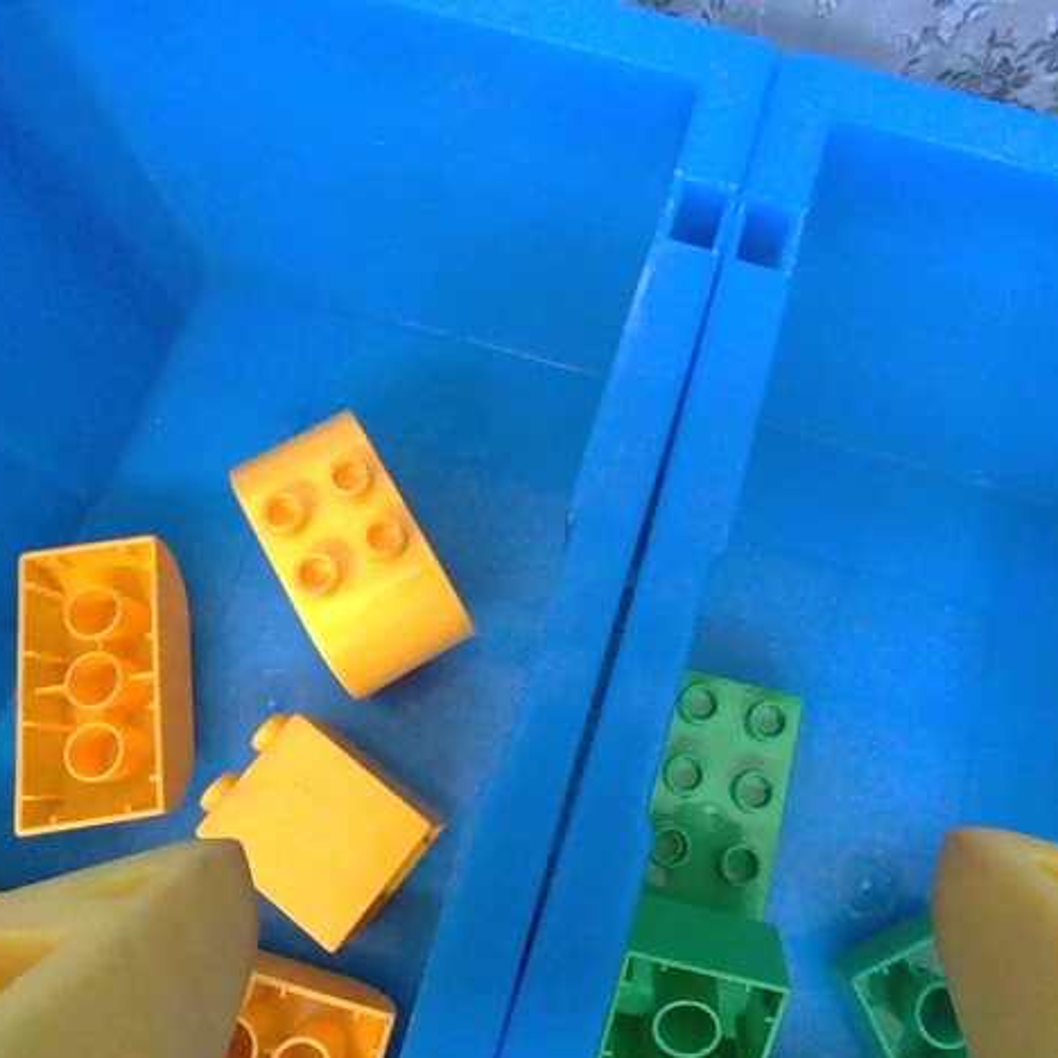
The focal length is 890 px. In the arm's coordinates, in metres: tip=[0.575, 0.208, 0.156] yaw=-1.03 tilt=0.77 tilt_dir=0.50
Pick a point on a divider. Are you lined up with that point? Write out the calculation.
Divider: at (640, 588)
Going straight down, the gripper lands at: (591, 872)
Gap right in the image ≈ 0.008 m
Gap up in the image ≈ 0.036 m
Image right, in the arm's axes = (cos(yaw), sin(yaw)) = (cos(-1.03), sin(-1.03)) = (0.515, -0.857)
Image up, in the arm's axes = (-sin(yaw), cos(yaw)) = (0.857, 0.515)
Move = gap right * image right + gap up * image up = 0.008 * (0.515, -0.857) + 0.036 * (0.857, 0.515) = (0.035, 0.012) m
Goal = tip + move = (0.575, 0.208) + (0.035, 0.012) = (0.610, 0.220) m
Distance to move = sqrt(0.035^2 + 0.012^2) = 0.037 m
Lined up (within 0.02 m)? 0.037 >= 0.02, so no
